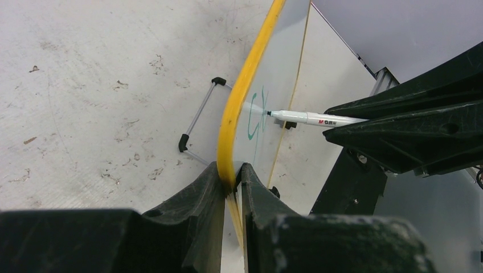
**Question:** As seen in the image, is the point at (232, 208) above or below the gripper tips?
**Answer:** below

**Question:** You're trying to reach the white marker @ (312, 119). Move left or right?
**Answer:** right

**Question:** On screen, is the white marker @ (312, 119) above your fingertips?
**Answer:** yes

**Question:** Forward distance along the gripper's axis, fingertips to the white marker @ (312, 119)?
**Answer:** approximately 5.7 cm

